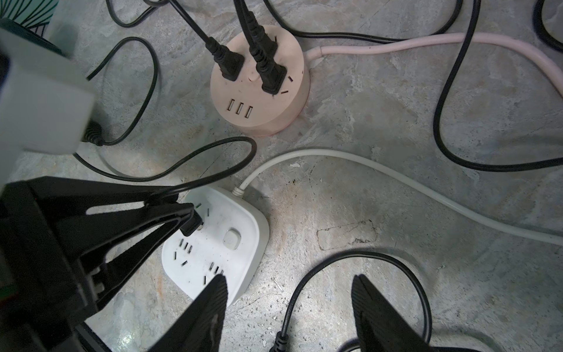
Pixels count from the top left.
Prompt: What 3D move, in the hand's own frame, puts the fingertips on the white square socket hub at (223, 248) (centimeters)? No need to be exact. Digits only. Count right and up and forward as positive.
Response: -6, -6, 8

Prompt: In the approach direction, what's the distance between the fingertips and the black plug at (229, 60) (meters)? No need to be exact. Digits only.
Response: 0.16

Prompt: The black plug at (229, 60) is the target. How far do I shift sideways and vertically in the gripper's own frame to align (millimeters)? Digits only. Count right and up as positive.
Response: -59, 94

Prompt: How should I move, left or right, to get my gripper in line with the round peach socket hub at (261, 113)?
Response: left

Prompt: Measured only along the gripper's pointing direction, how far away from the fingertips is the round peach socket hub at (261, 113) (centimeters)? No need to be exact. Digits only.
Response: 14

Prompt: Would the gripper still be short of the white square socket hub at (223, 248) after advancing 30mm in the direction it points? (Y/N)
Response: Y.

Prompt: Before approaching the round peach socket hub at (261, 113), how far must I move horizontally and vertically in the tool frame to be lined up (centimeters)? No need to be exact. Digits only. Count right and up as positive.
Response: -3, 5

